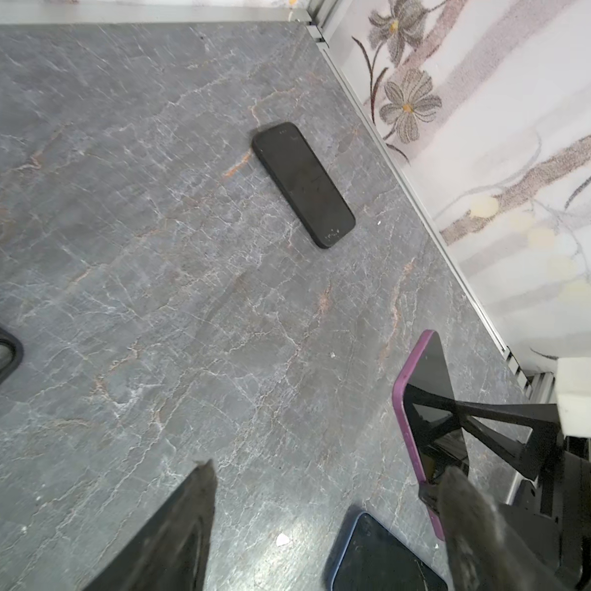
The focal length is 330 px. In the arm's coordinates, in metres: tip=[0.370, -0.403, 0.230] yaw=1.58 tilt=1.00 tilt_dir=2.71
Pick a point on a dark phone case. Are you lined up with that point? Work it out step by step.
Dark phone case: at (325, 241)
Spot straight below the gripper: (174, 457)
Gap right in the picture ≈ 0.133 m
Gap up in the picture ≈ 0.219 m
Picture right, in the arm's axes = (cos(yaw), sin(yaw)) = (cos(1.58), sin(1.58)) = (-0.009, 1.000)
Picture up, in the arm's axes = (-sin(yaw), cos(yaw)) = (-1.000, -0.009)
Move = gap right · picture right + gap up · picture up = 0.133 · (-0.009, 1.000) + 0.219 · (-1.000, -0.009) = (-0.220, 0.131) m
Goal = tip + move = (0.370, -0.403) + (-0.220, 0.131) = (0.150, -0.272) m
Distance to move = √((-0.220)² + 0.131²) = 0.256 m
Lined up (within 0.02 m)? 0.256 ≥ 0.02, so no
